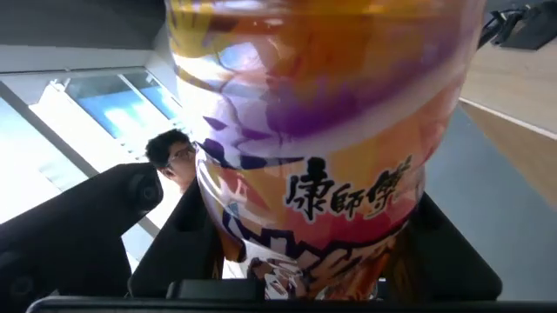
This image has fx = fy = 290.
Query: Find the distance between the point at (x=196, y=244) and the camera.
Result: approximately 7.6 cm
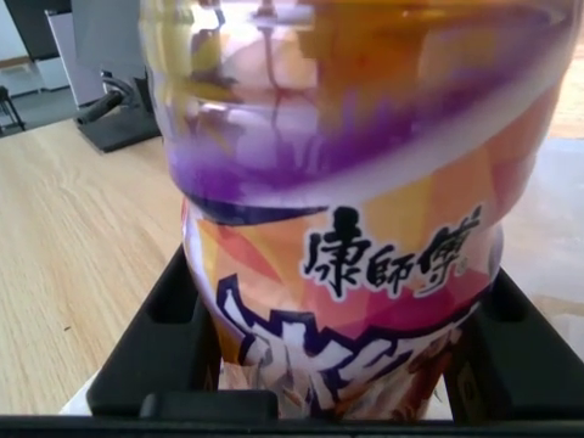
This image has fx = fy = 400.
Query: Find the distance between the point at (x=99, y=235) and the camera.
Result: approximately 31.9 cm
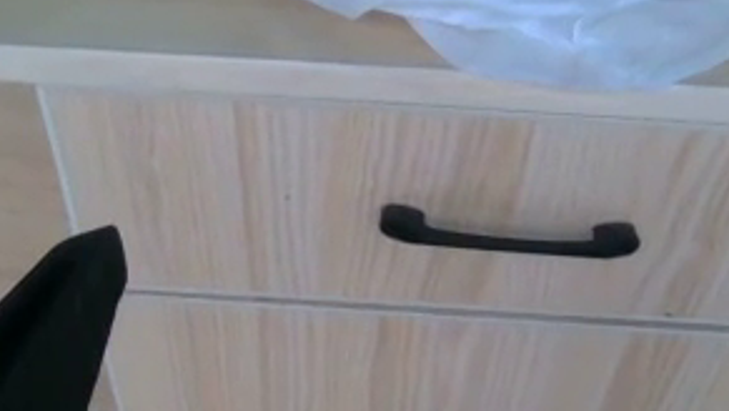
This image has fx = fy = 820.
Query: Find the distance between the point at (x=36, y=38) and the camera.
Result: approximately 36.1 cm
